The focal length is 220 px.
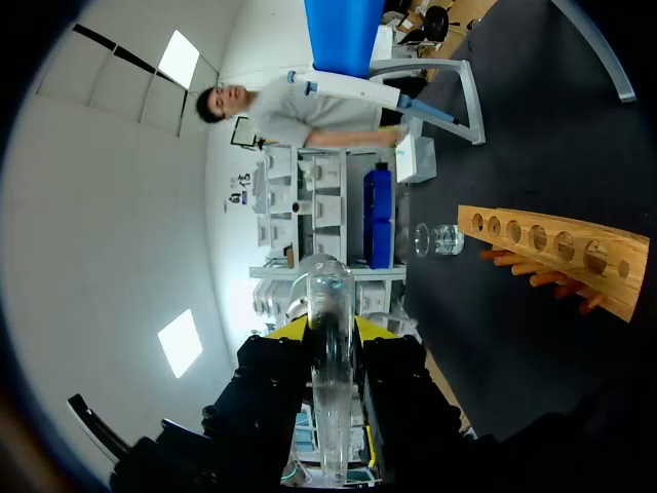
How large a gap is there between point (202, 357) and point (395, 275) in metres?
2.50

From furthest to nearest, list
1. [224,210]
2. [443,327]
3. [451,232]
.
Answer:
[224,210] → [443,327] → [451,232]

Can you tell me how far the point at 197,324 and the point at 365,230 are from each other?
2273mm

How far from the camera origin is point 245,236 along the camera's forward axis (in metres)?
2.40

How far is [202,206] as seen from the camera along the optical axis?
2.31 m

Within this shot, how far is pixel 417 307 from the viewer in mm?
597

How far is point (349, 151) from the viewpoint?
7.040 feet

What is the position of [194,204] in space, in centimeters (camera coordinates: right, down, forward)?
(-160.5, -40.4, 212.8)

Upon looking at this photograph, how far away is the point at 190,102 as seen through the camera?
1695mm

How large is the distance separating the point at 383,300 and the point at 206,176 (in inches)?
97.53

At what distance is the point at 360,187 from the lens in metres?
2.31

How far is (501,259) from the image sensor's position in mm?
175

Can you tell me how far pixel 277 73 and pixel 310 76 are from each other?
273.1 centimetres

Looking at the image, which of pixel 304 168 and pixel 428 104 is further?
pixel 304 168

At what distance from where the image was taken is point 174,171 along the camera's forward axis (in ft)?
5.58

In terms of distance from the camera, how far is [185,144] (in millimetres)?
1805

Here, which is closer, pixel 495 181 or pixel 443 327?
pixel 495 181

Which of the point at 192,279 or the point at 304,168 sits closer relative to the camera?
the point at 304,168

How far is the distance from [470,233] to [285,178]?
6.099 ft

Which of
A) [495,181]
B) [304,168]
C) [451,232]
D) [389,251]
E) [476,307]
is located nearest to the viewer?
[495,181]

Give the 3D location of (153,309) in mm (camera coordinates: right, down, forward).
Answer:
(-1651, 644, 1406)

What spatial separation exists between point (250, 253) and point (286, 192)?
3.263 feet

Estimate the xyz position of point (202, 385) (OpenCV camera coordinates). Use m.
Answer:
(-1.647, 1.850, 1.906)
